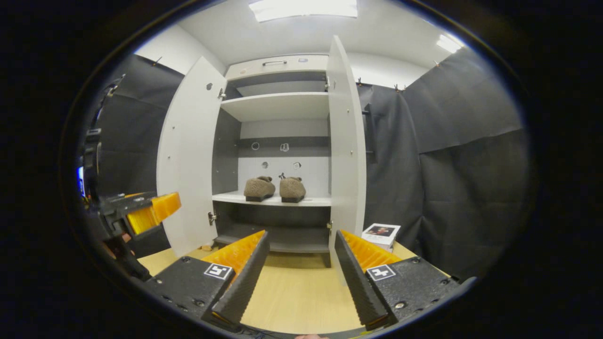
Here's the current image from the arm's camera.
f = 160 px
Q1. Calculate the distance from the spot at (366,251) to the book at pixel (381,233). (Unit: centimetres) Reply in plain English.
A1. Just about 65.1 cm.

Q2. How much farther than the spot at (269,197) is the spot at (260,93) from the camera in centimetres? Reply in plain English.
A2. My estimate is 15.6 cm.

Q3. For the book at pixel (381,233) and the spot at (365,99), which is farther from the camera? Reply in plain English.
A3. The spot at (365,99) sits farther back.

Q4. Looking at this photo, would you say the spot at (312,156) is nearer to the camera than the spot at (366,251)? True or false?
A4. False

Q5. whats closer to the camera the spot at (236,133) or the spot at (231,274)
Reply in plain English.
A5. The nearer one is the spot at (231,274).

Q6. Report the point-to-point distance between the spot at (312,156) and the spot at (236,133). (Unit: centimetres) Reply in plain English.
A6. Just about 43.5 cm.

